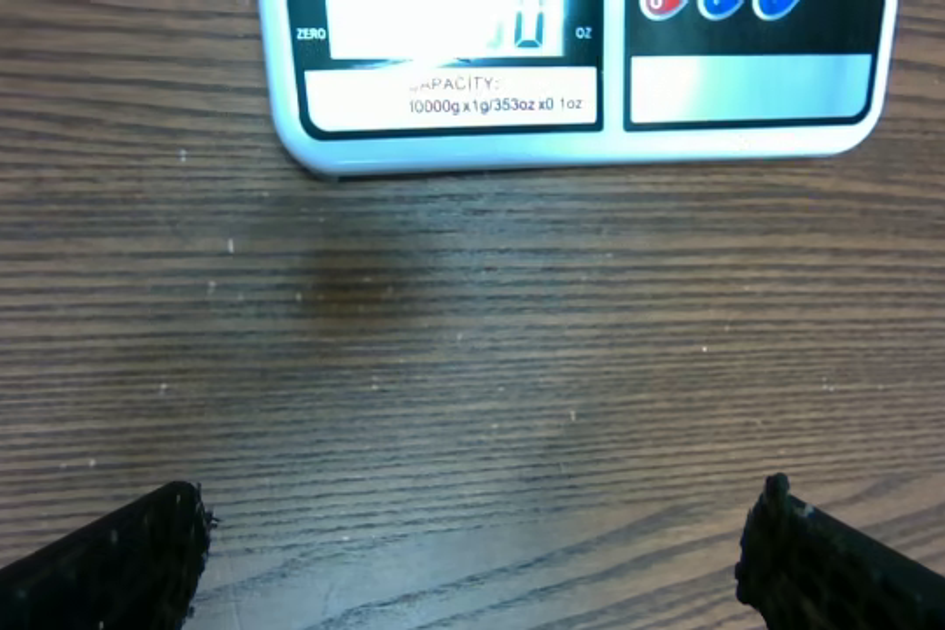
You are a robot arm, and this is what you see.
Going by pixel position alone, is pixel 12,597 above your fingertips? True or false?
false
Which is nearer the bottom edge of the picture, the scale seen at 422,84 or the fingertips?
the fingertips
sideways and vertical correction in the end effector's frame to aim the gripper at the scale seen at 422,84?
left 1.3 cm, up 6.3 cm
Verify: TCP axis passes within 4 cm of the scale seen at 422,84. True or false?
false
